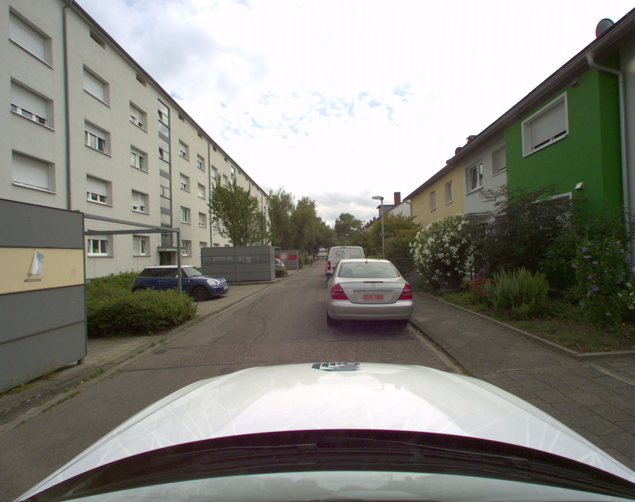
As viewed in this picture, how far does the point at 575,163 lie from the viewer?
23.8 ft

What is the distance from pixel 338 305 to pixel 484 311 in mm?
3412

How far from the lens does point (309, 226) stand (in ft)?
166

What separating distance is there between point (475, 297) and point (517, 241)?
5.82ft

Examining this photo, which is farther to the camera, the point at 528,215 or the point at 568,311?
the point at 528,215

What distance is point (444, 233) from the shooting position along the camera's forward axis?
9.26 m

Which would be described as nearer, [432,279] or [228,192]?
[432,279]

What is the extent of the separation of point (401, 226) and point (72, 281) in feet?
54.4

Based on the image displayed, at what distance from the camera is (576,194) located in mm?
7247

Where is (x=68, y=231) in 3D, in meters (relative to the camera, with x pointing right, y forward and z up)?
(-3.60, 4.44, 0.27)

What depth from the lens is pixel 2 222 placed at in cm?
359

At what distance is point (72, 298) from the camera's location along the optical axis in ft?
14.7

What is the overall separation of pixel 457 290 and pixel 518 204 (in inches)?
122

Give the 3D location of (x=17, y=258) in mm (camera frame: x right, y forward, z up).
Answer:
(-3632, 3753, -93)

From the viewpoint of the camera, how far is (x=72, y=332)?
448cm

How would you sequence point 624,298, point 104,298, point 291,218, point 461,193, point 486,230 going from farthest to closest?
point 291,218
point 461,193
point 486,230
point 104,298
point 624,298

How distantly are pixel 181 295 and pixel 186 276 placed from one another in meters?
4.90

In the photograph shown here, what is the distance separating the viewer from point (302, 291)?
40.6 feet

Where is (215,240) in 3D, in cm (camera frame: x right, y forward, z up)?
(-1094, 3236, 111)

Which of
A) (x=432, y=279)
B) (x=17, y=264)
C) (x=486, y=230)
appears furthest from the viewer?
(x=432, y=279)

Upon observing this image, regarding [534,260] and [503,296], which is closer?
[503,296]

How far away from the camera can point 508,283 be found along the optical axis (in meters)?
6.11

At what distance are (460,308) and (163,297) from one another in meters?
6.98
